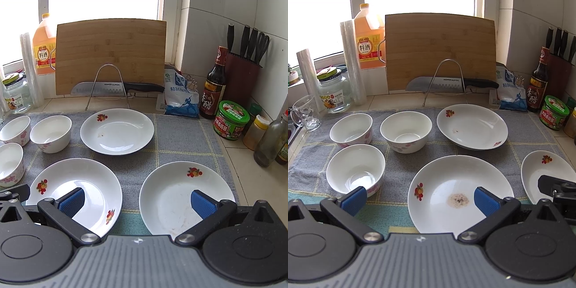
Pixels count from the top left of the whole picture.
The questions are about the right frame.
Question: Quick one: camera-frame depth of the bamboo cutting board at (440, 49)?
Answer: 44.1 cm or so.

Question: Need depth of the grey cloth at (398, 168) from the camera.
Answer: The depth is 33.0 cm.

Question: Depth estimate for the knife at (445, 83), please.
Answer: Roughly 48.1 cm.

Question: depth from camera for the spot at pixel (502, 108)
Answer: About 51.5 cm from the camera.

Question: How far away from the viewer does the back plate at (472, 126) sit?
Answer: Depth: 43.2 cm.

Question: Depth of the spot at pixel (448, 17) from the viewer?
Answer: About 39.8 cm from the camera.

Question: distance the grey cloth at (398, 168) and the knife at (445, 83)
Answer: Looks like 30.0 cm.

